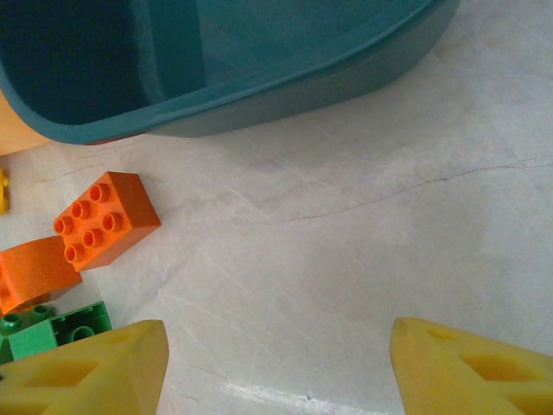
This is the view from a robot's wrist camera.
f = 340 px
- Is a small leftward camera yaw a good way to centre the orange studded block at 112,215?
= yes
- One statement says the green brick at 78,324 is right of the image centre; another says it is left. Which should be rejected, the first or the second?
= the first
